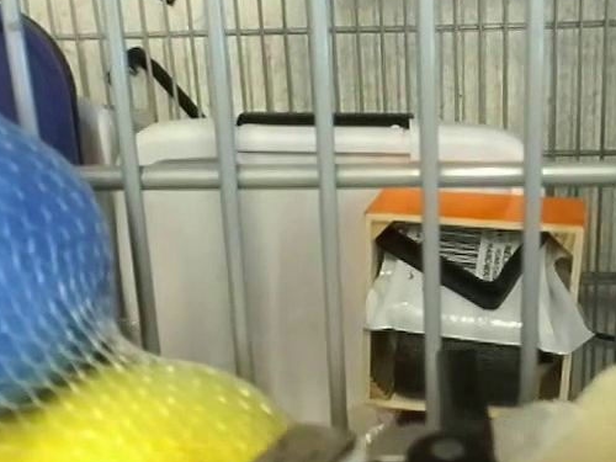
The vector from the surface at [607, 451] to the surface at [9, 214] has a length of 11 centimetres.
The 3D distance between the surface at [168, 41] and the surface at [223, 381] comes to 76 centimetres.
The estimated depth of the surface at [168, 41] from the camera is 90 centimetres.
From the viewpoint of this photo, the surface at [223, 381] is 17 centimetres away.
